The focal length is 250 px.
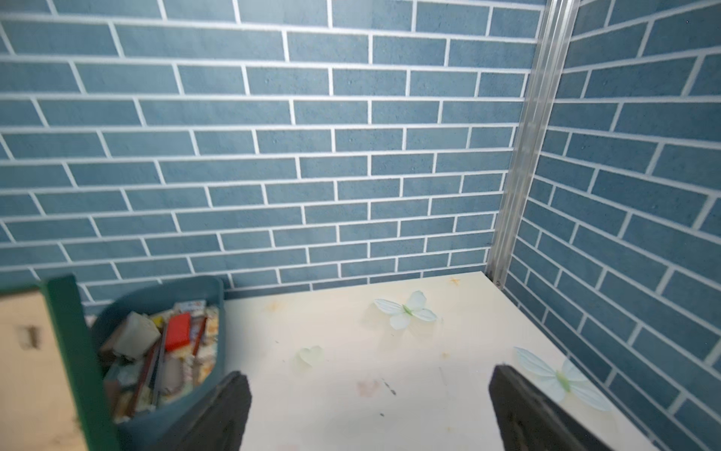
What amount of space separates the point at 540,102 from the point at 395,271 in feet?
1.323

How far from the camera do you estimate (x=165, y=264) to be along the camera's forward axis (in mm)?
480

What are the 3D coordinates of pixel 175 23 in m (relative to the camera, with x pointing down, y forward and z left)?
(-0.267, 0.344, 0.257)

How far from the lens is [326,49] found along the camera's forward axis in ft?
1.266

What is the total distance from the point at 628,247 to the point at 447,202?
274 millimetres

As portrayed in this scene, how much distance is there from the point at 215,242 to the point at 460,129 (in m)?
0.501

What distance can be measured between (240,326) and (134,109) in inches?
13.96

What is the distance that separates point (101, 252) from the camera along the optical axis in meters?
0.450

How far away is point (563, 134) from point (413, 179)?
0.264 meters

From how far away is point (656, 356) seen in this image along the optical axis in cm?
32.9

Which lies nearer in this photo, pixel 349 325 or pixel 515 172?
pixel 349 325

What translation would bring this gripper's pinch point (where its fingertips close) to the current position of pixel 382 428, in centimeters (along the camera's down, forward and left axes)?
(16.9, 21.1, -2.2)

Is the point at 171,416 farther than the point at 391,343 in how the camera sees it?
No

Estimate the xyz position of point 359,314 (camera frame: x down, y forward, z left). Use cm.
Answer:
(14.0, 47.5, 0.9)

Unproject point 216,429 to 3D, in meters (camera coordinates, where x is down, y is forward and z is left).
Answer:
(0.056, 0.078, 0.046)

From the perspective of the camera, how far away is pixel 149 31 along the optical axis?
1.123 ft

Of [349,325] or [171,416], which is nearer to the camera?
[171,416]

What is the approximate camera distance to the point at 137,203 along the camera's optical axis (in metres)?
0.428

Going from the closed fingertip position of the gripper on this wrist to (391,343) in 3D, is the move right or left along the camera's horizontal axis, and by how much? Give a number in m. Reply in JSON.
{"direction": "right", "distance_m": 0.044}

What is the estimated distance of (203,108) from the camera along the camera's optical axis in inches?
15.32

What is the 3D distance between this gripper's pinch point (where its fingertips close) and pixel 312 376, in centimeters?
31.3

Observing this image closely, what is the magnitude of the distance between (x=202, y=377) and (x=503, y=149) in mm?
619

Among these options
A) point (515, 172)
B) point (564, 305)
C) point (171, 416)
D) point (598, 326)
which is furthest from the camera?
point (515, 172)

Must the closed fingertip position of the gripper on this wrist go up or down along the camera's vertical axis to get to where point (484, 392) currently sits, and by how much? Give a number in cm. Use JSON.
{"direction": "down", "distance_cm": 15.2}

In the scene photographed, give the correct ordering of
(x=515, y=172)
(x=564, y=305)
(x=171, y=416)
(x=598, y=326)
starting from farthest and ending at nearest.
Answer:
(x=515, y=172) > (x=564, y=305) > (x=598, y=326) > (x=171, y=416)

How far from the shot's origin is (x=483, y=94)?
0.446 m

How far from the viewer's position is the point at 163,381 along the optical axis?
0.328 meters
